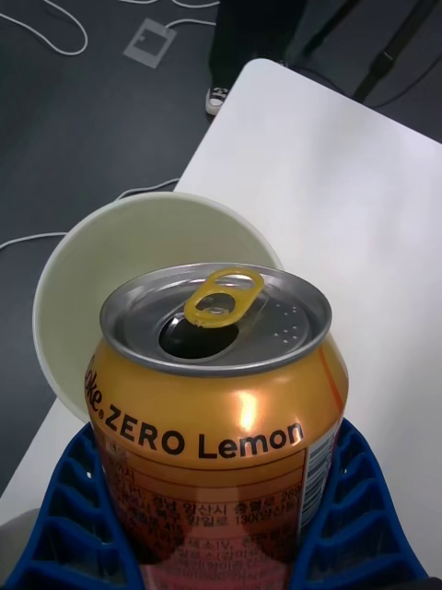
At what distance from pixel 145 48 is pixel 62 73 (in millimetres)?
365

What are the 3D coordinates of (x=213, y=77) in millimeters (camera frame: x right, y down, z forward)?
(-27, -917, 1503)

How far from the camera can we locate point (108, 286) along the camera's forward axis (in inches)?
14.80

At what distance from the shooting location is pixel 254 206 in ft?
1.934

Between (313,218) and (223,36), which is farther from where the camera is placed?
(223,36)

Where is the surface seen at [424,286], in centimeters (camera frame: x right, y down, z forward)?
(33.7, -1.8, 59.3)

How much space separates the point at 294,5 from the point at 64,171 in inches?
38.39

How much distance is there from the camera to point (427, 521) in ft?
1.662

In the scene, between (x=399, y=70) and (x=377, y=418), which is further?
(x=399, y=70)

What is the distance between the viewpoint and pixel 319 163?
62.7 cm

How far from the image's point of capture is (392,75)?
5.234ft

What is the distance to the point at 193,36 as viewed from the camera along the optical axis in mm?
1579

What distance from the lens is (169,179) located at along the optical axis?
1405 millimetres

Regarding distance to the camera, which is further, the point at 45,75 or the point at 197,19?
the point at 197,19

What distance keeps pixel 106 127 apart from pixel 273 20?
2.350ft

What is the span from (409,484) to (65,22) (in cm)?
199.3

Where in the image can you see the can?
(216, 406)

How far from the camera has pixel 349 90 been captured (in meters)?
1.567
